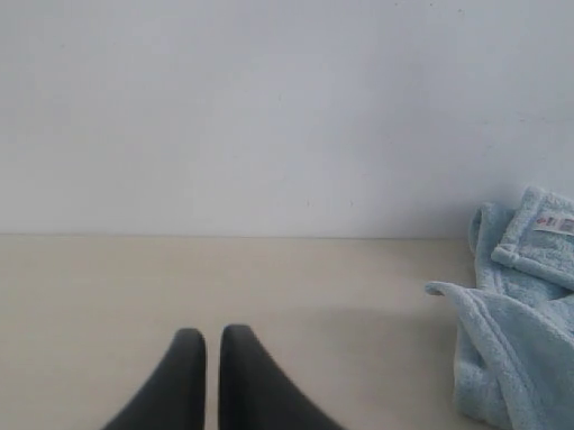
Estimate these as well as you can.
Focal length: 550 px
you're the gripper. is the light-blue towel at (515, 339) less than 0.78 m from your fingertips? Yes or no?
Yes.
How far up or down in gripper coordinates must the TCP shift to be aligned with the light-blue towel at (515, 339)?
Down: 0.129 m.
